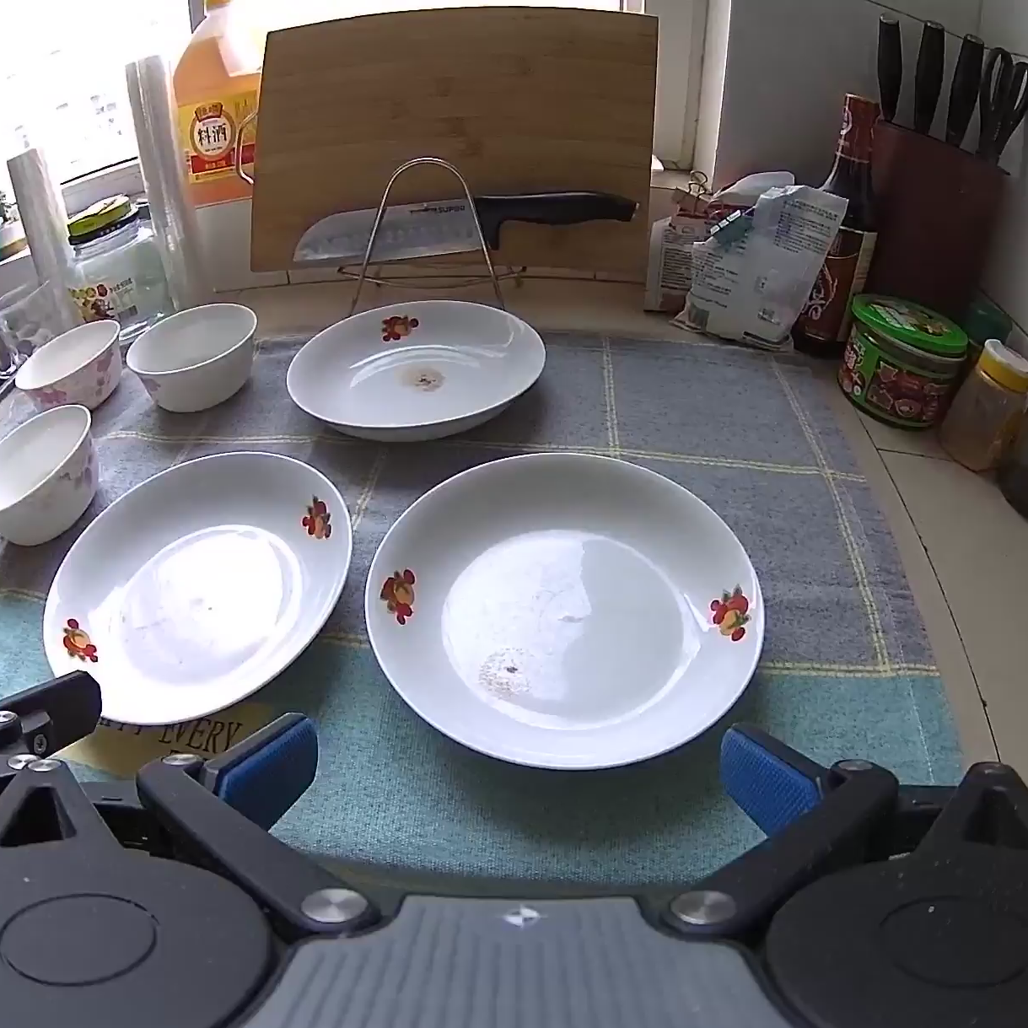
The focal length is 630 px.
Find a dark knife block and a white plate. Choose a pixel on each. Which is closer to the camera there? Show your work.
Dark knife block: pixel (938, 196), depth ~ 36.9 cm
White plate: pixel (563, 633), depth ~ 29.9 cm
Depths: 29.9 < 36.9
Closer to the camera: white plate
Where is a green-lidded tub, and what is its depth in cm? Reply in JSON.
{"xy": [905, 356], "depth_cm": 38.9}
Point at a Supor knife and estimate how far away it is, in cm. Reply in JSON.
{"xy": [417, 230], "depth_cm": 46.8}
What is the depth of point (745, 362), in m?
0.480
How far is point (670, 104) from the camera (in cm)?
51.6
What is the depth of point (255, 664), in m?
0.283
